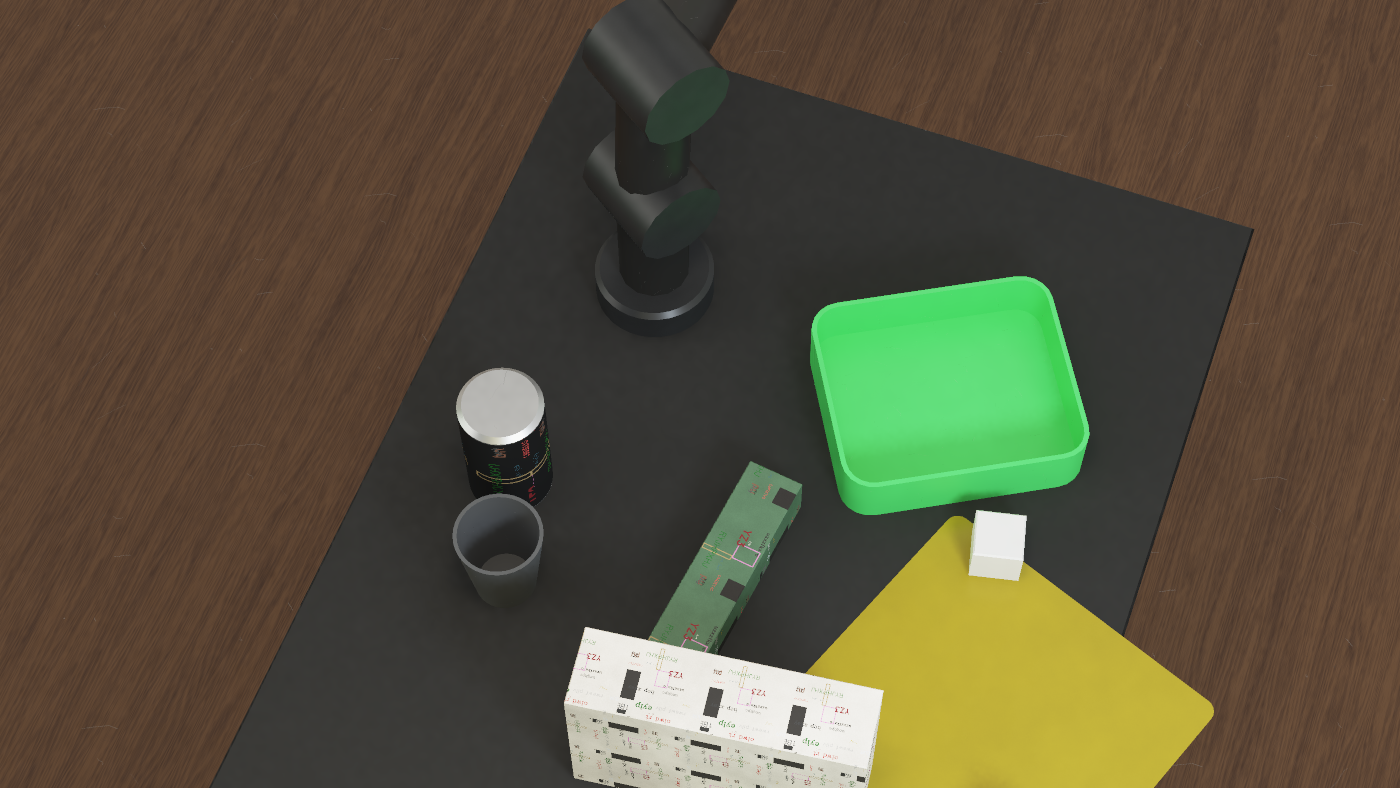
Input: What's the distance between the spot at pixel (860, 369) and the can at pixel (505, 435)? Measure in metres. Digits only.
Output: 0.32
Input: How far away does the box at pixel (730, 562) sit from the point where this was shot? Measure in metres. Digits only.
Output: 1.89
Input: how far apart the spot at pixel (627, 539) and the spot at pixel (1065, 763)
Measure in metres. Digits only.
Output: 0.38
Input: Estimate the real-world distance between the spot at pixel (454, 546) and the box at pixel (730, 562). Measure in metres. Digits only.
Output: 0.21
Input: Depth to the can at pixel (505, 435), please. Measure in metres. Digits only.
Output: 1.85
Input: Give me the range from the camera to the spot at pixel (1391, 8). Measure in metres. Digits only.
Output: 3.09
